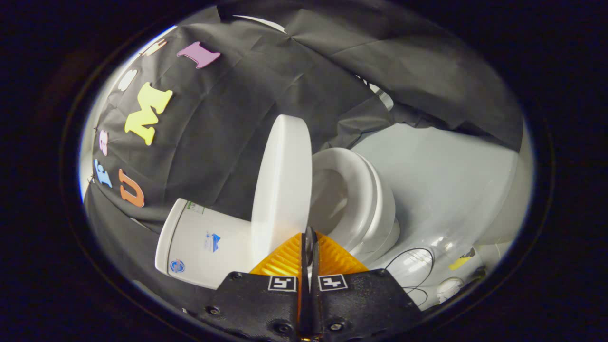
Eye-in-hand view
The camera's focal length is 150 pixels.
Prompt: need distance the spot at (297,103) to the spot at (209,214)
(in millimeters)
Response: Best guess: 832 millimeters.

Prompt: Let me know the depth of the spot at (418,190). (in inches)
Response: Depth: 20.9 inches.

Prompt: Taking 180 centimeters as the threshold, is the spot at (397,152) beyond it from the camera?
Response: no

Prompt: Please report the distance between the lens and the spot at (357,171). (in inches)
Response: That's 11.7 inches.

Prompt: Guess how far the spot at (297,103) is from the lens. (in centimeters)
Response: I'd estimate 85.2 centimeters.

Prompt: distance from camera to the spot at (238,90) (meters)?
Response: Close to 0.683 meters.

